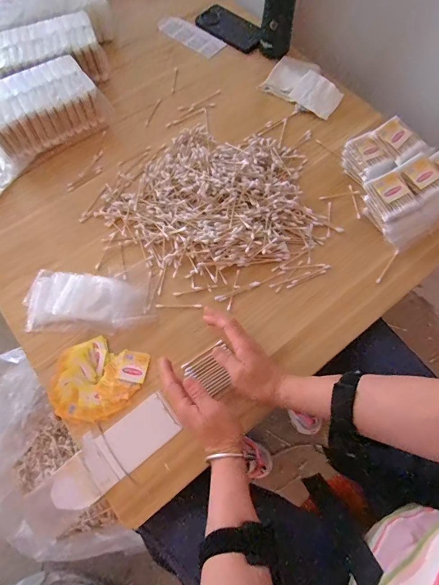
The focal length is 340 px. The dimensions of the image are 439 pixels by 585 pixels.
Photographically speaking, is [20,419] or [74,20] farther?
[20,419]

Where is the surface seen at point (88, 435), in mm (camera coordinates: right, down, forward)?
(-174, 189, 444)

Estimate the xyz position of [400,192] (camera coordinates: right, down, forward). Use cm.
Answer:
(26.3, -14.5, 48.8)

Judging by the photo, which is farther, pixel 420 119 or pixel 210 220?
pixel 420 119

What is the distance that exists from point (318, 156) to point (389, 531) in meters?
0.542

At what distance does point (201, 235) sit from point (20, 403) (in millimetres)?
616

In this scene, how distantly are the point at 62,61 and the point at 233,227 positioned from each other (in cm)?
43.5

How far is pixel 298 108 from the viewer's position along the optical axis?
61.0 centimetres

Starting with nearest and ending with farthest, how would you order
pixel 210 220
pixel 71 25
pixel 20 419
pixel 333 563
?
pixel 333 563 → pixel 210 220 → pixel 71 25 → pixel 20 419

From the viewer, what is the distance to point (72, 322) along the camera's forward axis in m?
0.490

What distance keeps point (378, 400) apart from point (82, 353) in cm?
38.3

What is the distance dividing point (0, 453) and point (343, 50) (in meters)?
1.104

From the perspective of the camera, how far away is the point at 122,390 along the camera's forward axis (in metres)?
0.462

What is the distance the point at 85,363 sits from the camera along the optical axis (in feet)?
1.556

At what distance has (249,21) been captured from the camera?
0.676 metres

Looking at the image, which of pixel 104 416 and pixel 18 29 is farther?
pixel 18 29

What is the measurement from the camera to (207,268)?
514mm

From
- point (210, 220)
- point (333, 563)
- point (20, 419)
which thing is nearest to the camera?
point (333, 563)

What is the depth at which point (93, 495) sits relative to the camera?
420 mm

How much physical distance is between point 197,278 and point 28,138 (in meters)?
0.389

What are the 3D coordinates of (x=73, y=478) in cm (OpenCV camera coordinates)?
(-18.3, 23.2, 42.0)

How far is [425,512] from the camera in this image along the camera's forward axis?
356mm

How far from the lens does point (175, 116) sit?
2.057 feet
